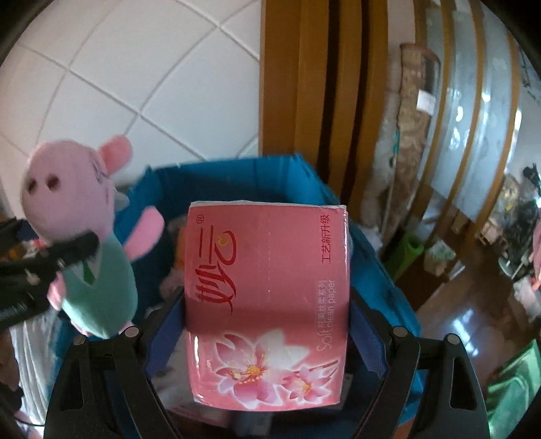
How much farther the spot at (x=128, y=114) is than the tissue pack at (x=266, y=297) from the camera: 0.43 m.
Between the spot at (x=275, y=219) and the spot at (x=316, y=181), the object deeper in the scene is the spot at (x=316, y=181).
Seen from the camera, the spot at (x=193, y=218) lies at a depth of 0.10 m.
